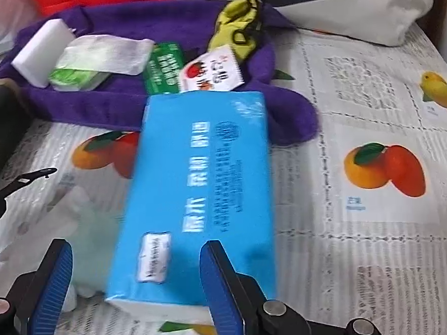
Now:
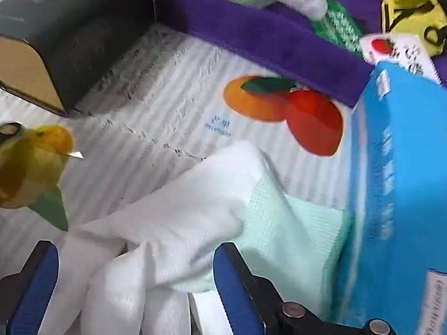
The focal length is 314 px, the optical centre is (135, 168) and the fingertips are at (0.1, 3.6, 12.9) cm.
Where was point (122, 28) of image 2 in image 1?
[7, 134]
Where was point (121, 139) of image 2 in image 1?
[14, 205]
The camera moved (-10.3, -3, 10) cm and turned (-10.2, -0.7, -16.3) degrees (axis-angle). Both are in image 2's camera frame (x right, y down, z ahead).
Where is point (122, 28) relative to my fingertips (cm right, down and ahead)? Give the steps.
Match in image 1: (7, 134)
Lens distortion: too large to triangulate
Estimated depth ≈ 19.8 cm
Right of the camera ≈ -0.9 cm
Down from the camera ≈ -9.5 cm
Offset = (right, down, depth) - fingertips = (-0.9, -9.5, 19.8) - (0.1, 3.6, 12.9) = (-1.0, -13.1, 6.9) cm
If I closed now, would that point be between the fingertips? no
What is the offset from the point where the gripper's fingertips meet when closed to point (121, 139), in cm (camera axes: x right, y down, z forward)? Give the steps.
Match in image 1: (14, 205)
Lens distortion: too large to triangulate
Estimated depth ≈ 18.4 cm
Right of the camera = (x - centre x) · depth / focal length = (121 - 135) · 18.4 / 314 = -0.8 cm
Down from the camera = (y - centre y) · depth / focal length = (139 - 168) · 18.4 / 314 = -1.7 cm
Offset = (right, down, depth) - fingertips = (-0.8, -1.7, 18.4) - (0.1, 3.6, 12.9) = (-0.9, -5.3, 5.5) cm
If I closed now, would that point be between the fingertips? no
